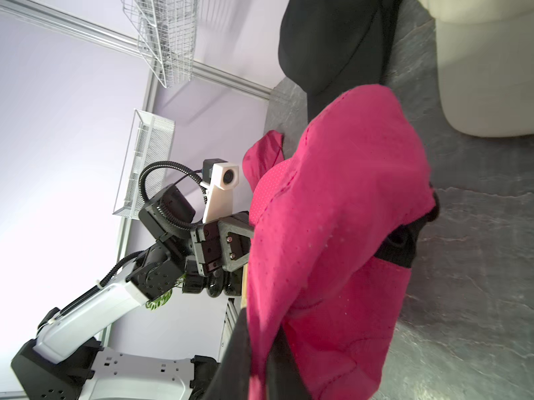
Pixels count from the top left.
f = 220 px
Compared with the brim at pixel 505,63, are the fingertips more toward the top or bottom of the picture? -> bottom
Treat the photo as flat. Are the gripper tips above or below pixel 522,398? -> above
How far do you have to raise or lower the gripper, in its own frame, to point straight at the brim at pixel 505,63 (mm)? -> 96 millimetres up
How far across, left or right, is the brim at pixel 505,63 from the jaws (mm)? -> 198 millimetres right
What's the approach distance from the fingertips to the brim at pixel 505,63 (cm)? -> 14.2 centimetres
